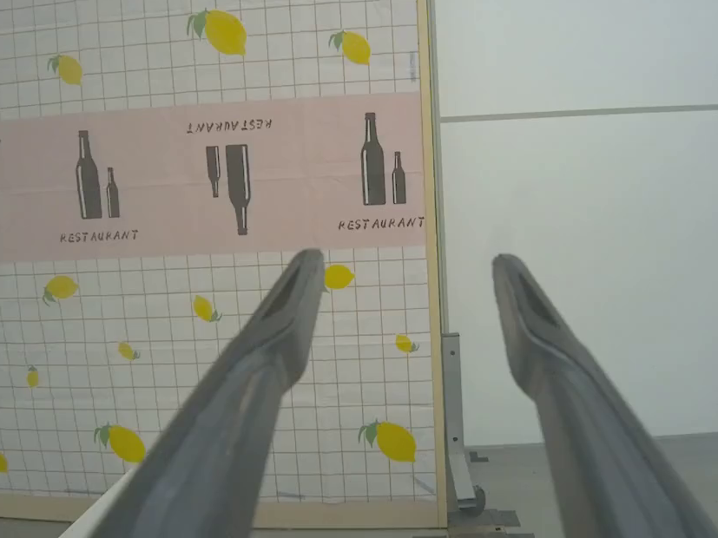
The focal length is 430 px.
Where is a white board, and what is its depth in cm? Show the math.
Position in the image: (702, 226)
Endpoints: (672, 113), (687, 432)
Apparent size = √((687 - 672)² + (432 - 113)²) = 319 px
Physical size ≈ 77.6 cm
Distance = focal length · physical size / apparent size = 430 · 77.6 / 319 = 104.6 cm
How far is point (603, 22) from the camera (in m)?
0.983
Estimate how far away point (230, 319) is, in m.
0.886
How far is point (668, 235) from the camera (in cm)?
100.6
